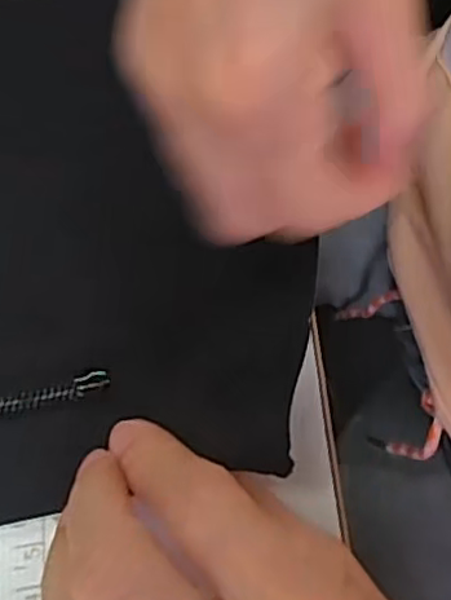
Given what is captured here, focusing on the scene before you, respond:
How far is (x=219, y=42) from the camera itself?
13.8 cm

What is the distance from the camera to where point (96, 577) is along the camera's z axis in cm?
17.0

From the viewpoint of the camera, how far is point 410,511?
42.6cm

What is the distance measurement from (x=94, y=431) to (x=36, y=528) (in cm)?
2.8

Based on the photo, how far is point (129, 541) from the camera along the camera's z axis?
17.6 centimetres

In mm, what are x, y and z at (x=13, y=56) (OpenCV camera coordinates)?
(-69, -80, 234)

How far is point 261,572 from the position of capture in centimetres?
16.5

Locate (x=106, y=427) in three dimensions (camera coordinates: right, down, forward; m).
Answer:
(-0.032, 0.033, 0.219)

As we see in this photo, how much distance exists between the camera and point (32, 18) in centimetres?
23.9

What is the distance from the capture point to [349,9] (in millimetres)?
148

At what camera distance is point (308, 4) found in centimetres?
13.8

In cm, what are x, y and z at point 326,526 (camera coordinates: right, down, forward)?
(2.9, 6.0, 21.9)

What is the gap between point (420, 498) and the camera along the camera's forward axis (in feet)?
1.389
